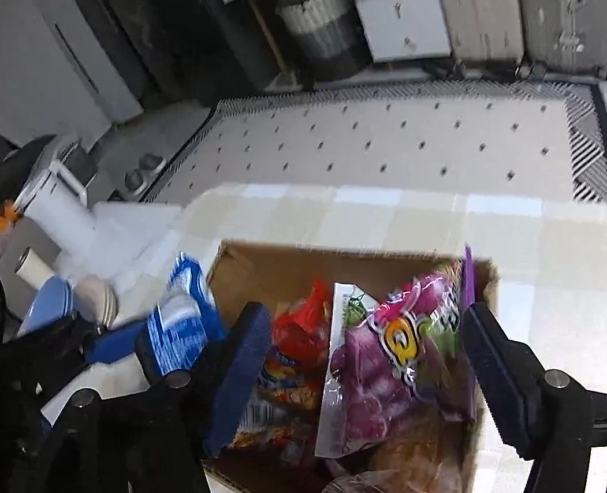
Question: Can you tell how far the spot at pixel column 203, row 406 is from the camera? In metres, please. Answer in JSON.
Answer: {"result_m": 0.07}

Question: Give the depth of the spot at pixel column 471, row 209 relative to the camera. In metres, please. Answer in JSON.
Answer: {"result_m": 0.32}

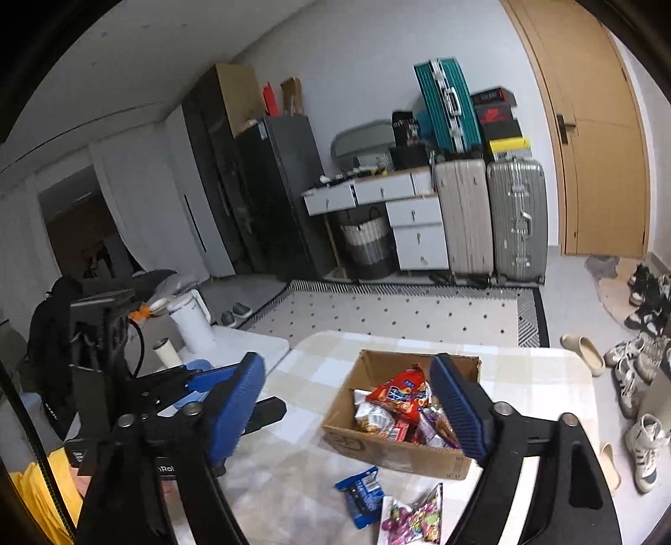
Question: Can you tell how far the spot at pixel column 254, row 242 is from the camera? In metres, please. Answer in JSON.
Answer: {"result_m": 2.66}

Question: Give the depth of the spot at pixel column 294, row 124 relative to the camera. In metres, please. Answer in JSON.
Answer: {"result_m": 1.92}

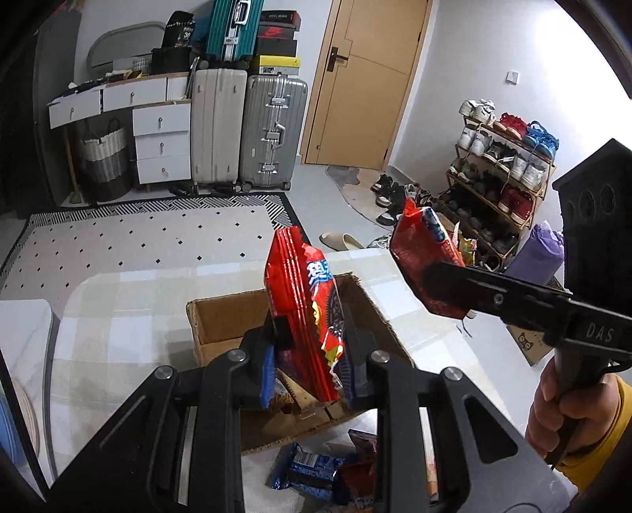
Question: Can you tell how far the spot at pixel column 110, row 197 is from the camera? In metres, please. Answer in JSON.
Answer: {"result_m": 1.22}

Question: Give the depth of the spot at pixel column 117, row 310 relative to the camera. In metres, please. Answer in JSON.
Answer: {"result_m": 0.30}

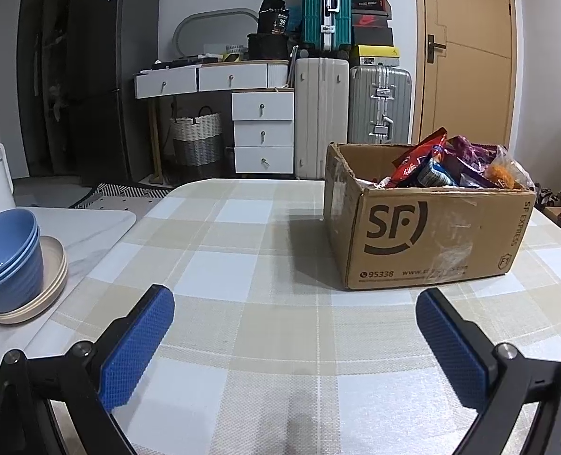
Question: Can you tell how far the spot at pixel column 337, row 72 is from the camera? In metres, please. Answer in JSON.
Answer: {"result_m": 1.44}

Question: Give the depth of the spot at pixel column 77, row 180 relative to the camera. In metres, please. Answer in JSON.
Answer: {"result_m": 2.03}

